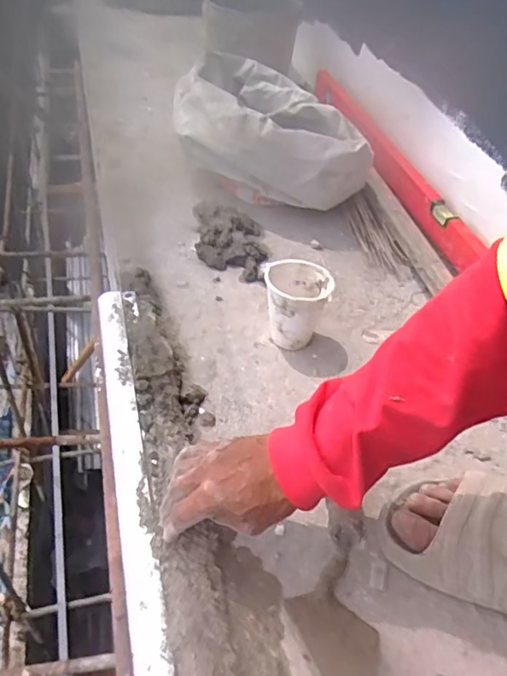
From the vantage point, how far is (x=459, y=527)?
454mm

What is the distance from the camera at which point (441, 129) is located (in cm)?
80.5

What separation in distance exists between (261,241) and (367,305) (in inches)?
8.02

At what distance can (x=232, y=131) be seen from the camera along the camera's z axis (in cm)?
78.2

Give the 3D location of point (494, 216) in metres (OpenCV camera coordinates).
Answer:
(0.317, -0.160, 0.703)

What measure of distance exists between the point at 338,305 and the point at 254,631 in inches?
16.24

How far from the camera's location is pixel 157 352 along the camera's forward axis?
24.02 inches

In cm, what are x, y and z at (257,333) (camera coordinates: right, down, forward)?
(0.5, -0.6, 67.4)

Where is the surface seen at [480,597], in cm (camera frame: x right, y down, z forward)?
(18.8, 21.5, 44.3)

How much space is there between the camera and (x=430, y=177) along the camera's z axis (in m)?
0.823

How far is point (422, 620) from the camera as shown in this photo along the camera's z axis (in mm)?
447

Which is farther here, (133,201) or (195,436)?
(133,201)

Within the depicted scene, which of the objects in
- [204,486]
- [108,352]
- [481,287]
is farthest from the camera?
[108,352]

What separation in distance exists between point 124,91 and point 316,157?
0.613 metres

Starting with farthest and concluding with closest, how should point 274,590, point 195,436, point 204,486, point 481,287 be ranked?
point 195,436 → point 274,590 → point 204,486 → point 481,287

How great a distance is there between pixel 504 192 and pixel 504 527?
451 mm

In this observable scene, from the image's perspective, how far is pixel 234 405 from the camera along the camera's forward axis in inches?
23.20

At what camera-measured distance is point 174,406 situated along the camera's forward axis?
0.563m

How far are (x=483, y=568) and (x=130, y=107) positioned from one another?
1042 mm

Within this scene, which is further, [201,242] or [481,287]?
[201,242]

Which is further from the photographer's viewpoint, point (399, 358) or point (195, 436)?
point (195, 436)

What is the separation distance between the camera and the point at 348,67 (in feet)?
3.475

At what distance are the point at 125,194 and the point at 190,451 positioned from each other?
57.1 cm
